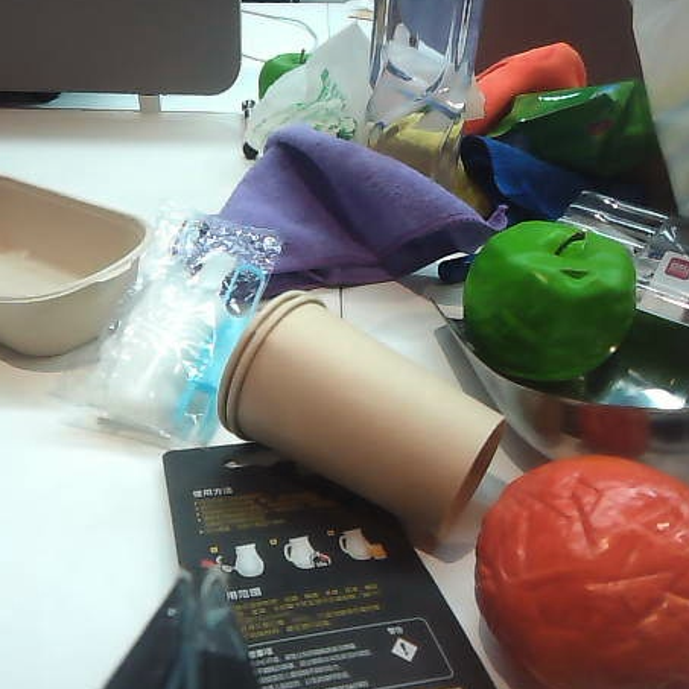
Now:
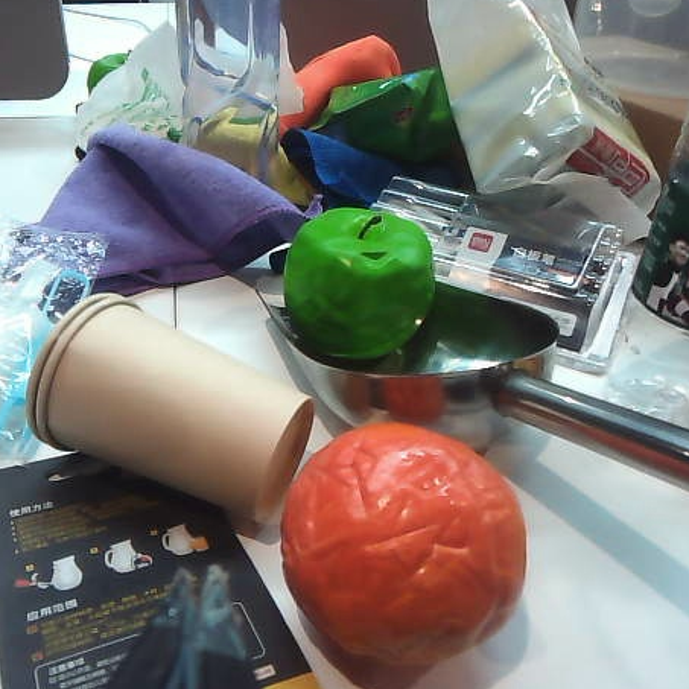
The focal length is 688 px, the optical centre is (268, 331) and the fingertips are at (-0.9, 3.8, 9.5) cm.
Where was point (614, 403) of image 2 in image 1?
out of view
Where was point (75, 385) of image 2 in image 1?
[268, 378]
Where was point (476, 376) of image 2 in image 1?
out of view
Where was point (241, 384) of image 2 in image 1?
[434, 395]
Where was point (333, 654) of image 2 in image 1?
[515, 681]
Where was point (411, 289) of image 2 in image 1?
[612, 314]
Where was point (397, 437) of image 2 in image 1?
[624, 473]
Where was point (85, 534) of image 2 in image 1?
[264, 524]
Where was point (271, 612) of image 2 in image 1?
[455, 631]
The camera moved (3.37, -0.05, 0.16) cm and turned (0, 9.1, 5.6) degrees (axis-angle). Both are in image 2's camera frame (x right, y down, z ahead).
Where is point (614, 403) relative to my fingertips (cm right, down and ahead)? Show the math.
Same point in image 1: out of view, so can't triangulate
Estimated depth ≈ 24.5 cm
Right of the camera = (x - centre x) · depth / focal length = (614 - 268) · 24.5 / 688 = 12.3 cm
Down from the camera = (y - centre y) · depth / focal length = (403 - 331) · 24.5 / 688 = 2.6 cm
Offset = (right, down, depth) - fingertips = (12.3, 2.6, 24.5) - (-0.9, 3.8, 9.5) = (13.2, -1.2, 15.0) cm
If I closed now, would that point be between the fingertips? no
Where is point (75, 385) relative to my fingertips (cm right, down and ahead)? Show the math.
Same point in image 1: (268, 378)
Lens distortion: small
With the camera's turn undone = (268, 378) rotated by (0, -9.1, -5.6) degrees = (163, 384)
Shift in x = 163 - 75 = 88 px
Pixels from centre = 163 - 268 = -105 px
Depth = (focal length · move right - pixels from centre · move ahead) / shift = (688 · 3.37 - (-105) · 0.16) / 88 = (2318.56 - (-16.8)) / 88 = 2335.36 / 88 = 26.5 cm
Right of the camera = (x - centre x) · depth / focal length = (75 - 268) · 26.5 / 688 = -7.4 cm
Down from the camera = (y - centre y) · depth / focal length = (385 - 331) · 26.5 / 688 = 2.1 cm
Offset = (right, down, depth) - fingertips = (-7.4, 2.1, 26.5) - (-0.9, 3.8, 9.5) = (-6.5, -1.7, 17.0) cm
If I closed now, would that point be between the fingertips? no
